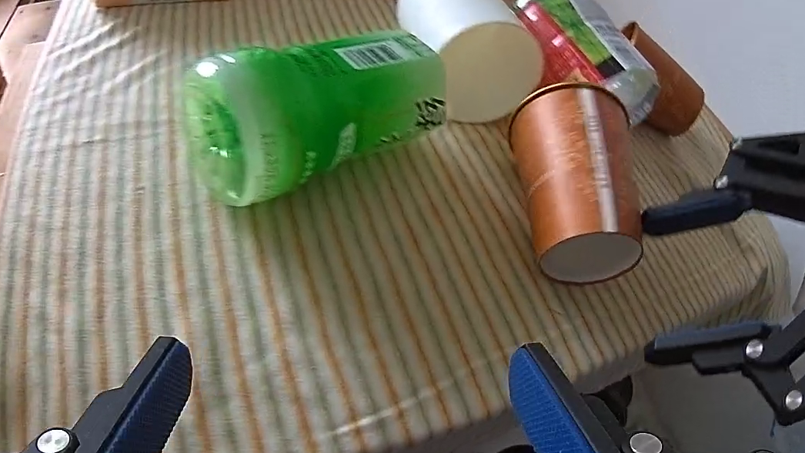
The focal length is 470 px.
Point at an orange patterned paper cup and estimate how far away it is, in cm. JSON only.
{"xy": [580, 179], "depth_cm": 19.5}
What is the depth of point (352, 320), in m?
0.189
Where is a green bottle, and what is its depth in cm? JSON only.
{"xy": [311, 118], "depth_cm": 18.4}
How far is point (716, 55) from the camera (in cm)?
73.7
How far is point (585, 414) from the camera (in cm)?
8.1
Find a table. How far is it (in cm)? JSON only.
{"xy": [195, 304], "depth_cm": 18.0}
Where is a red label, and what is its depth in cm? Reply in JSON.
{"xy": [558, 45], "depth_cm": 26.6}
